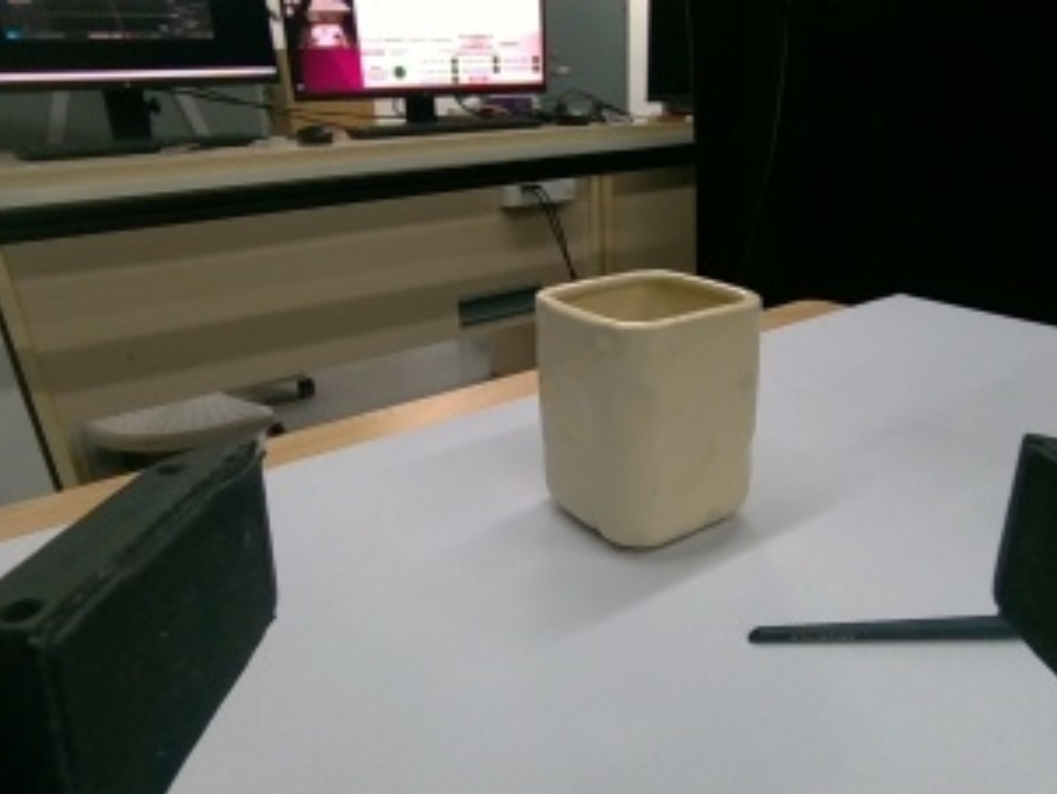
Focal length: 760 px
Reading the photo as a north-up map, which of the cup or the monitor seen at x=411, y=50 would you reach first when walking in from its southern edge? the cup
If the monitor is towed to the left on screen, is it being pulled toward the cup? no
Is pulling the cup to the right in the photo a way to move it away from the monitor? yes
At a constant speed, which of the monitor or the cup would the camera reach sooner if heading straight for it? the cup
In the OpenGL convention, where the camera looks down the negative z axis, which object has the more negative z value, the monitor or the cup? the monitor
